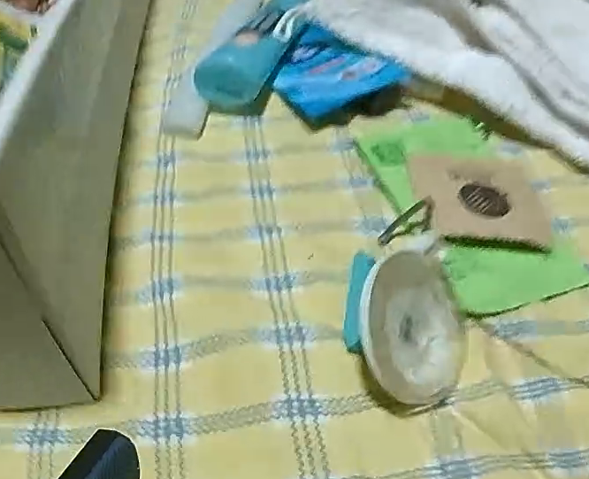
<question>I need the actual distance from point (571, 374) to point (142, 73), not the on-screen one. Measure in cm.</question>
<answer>30.1</answer>
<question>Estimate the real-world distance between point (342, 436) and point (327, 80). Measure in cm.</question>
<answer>20.0</answer>
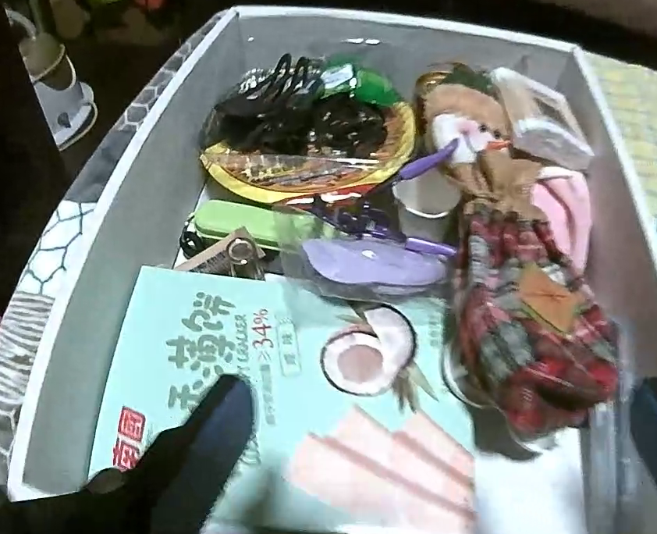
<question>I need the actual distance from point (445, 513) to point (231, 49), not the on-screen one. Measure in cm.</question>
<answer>37.4</answer>
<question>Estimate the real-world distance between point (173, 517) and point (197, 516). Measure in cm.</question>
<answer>0.9</answer>
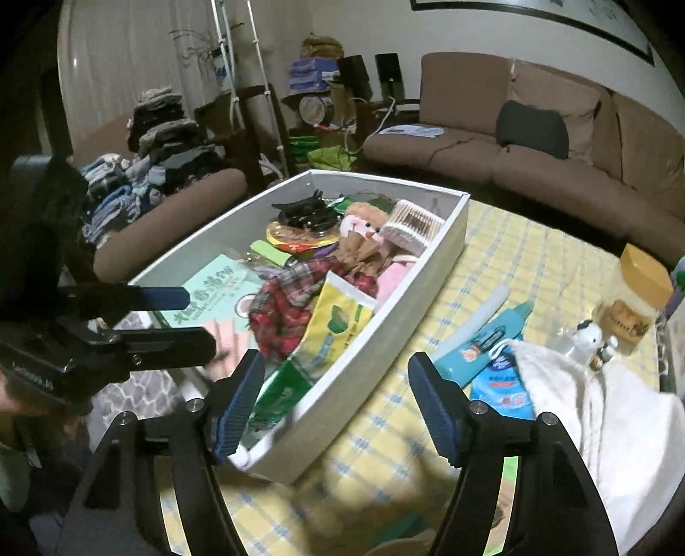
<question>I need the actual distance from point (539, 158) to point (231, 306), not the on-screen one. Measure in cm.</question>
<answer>118.2</answer>
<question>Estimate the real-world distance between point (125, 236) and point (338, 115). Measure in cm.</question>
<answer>154.7</answer>
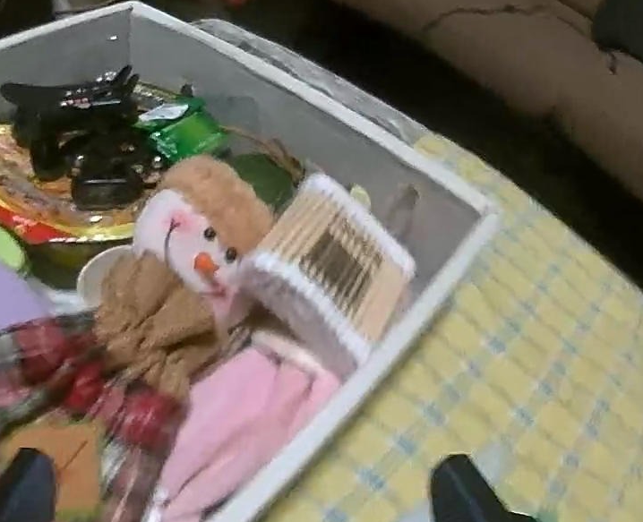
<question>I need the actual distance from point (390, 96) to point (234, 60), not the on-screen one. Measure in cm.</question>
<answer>78.8</answer>
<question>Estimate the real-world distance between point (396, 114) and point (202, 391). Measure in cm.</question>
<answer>39.1</answer>
